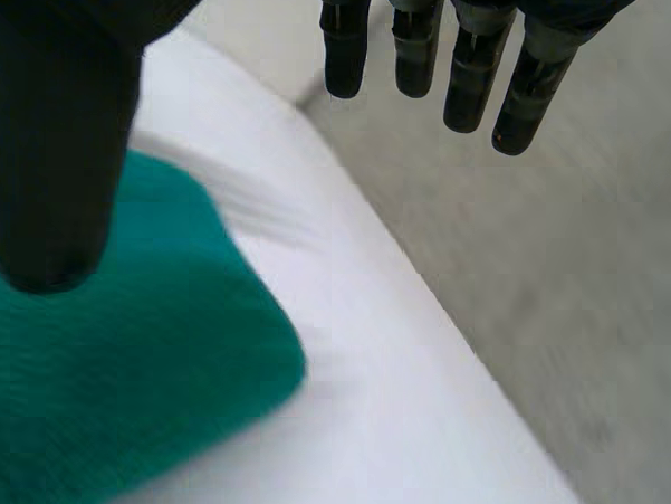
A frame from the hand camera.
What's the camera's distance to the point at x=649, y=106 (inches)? 23.5 inches
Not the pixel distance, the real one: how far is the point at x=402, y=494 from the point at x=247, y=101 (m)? 0.535 meters
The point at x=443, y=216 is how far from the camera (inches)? 29.1 inches
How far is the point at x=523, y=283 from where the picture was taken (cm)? 64.8 centimeters
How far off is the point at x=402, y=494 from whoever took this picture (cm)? 30.6 centimeters
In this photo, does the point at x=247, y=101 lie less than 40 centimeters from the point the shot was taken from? no
